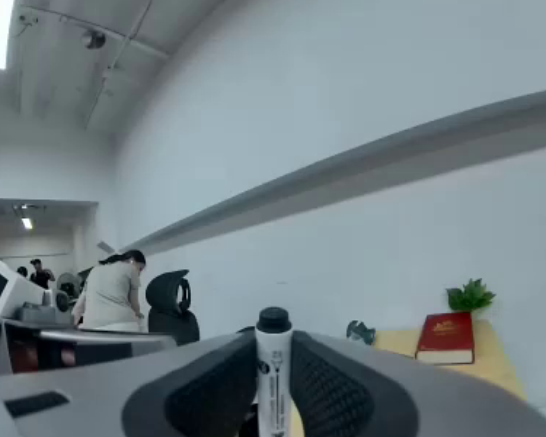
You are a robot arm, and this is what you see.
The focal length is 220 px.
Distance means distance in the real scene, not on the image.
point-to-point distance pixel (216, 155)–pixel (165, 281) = 0.8 m
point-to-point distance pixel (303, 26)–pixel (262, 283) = 1.4 m
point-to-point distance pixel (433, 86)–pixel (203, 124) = 1.3 m
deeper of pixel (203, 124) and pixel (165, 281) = Pixel (203, 124)
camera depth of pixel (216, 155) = 1.3 m
